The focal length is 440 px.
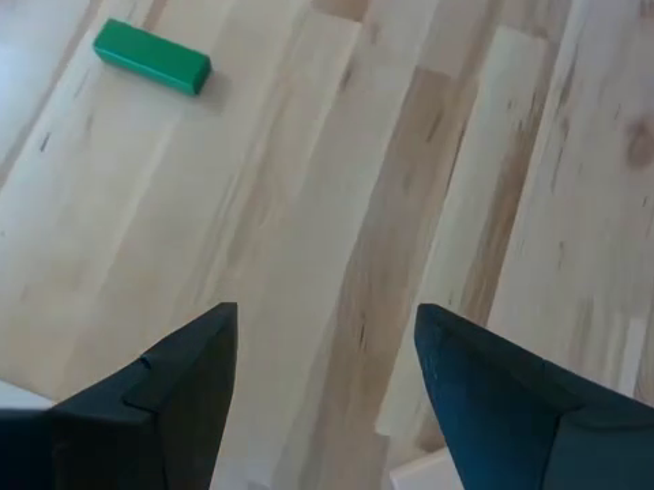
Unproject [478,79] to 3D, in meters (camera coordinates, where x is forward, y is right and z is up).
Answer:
(0.304, 0.101, 0.111)

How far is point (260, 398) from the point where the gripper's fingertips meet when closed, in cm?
16.0

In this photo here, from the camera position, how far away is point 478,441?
0.081 meters

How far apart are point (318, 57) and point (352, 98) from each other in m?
0.038

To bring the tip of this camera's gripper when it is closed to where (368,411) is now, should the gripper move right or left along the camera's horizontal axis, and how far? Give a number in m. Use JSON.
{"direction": "right", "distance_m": 0.021}

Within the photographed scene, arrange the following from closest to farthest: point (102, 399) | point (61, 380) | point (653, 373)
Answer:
point (102, 399)
point (61, 380)
point (653, 373)

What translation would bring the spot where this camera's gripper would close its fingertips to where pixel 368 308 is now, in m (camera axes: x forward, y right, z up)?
(0.155, 0.022, -0.018)

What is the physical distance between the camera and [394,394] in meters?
0.254

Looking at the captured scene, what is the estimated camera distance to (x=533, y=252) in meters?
0.278

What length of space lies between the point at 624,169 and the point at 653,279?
0.234 ft

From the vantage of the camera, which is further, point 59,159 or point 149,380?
point 59,159

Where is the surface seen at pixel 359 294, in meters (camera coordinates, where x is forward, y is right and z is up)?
(0.266, 0.019, -0.030)

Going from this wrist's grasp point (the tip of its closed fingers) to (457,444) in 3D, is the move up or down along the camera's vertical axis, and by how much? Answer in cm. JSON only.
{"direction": "down", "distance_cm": 2.0}

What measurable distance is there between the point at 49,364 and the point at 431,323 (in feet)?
0.792

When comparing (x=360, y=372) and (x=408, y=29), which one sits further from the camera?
(x=408, y=29)

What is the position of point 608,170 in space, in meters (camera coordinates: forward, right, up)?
(0.294, 0.179, 0.047)

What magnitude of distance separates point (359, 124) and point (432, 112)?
0.162ft

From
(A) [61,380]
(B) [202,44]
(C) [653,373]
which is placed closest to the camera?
(A) [61,380]

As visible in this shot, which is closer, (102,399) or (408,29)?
(102,399)

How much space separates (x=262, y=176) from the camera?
0.916 ft

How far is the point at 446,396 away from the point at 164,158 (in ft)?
0.795

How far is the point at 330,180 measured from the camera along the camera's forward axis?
0.281m

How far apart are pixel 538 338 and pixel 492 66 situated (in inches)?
7.12

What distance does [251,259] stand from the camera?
0.267 m

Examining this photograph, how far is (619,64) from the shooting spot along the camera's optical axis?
312 mm

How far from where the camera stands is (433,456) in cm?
24.8

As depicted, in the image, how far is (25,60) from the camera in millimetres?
287
